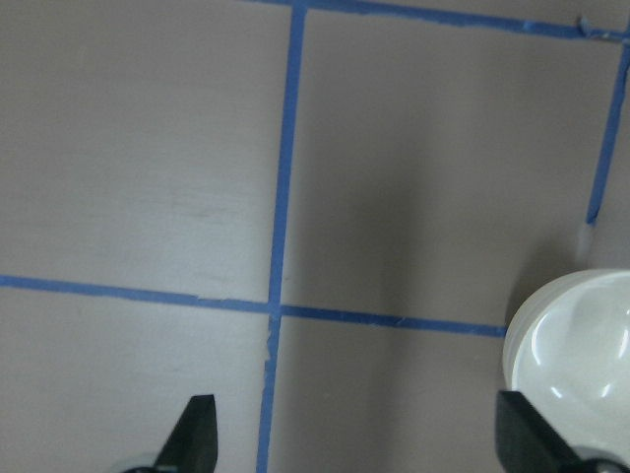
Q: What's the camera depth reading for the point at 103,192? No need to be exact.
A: 359mm
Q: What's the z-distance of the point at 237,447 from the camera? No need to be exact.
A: 404mm
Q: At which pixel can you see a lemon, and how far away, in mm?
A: not in view
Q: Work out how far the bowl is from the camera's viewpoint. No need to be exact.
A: 380mm
